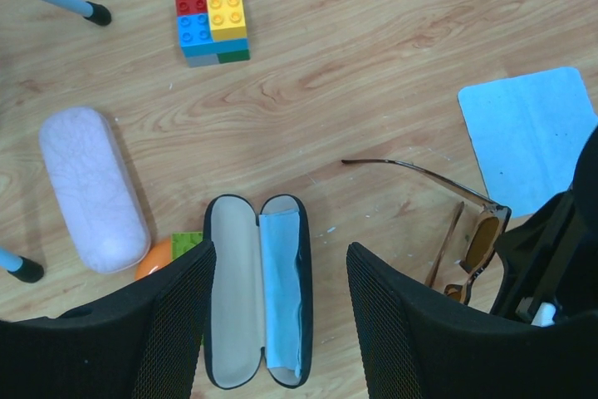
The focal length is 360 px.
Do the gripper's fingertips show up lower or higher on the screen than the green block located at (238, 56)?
The gripper's fingertips are lower in the photo.
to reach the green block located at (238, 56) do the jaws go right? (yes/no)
No
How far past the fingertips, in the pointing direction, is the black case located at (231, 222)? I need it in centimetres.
For the fingertips to be even with the black case located at (231, 222), the arm must advance 11.3 cm.
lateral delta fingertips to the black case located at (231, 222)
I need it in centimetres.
In the left-right direction, the black case located at (231, 222) is displaced from the claw by 4.6 cm to the left.
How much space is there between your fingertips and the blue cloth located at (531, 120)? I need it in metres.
From the fingertips, the distance to the blue cloth located at (531, 120) comes to 0.353 m.
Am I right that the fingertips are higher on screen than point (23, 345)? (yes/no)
Yes.
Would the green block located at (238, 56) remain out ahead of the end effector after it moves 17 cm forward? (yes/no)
Yes
